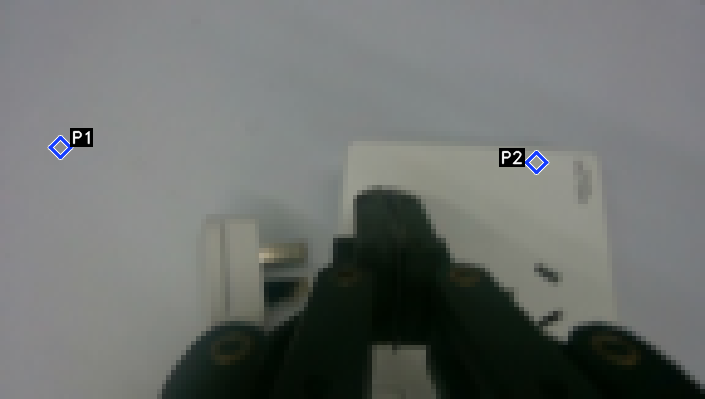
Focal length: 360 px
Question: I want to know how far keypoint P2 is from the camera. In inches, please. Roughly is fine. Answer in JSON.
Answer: {"estimate_in": 5}

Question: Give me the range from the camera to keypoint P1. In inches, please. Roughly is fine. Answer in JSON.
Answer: {"estimate_in": 6}

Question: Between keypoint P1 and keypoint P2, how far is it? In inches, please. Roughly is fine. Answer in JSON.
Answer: {"estimate_in": 7}

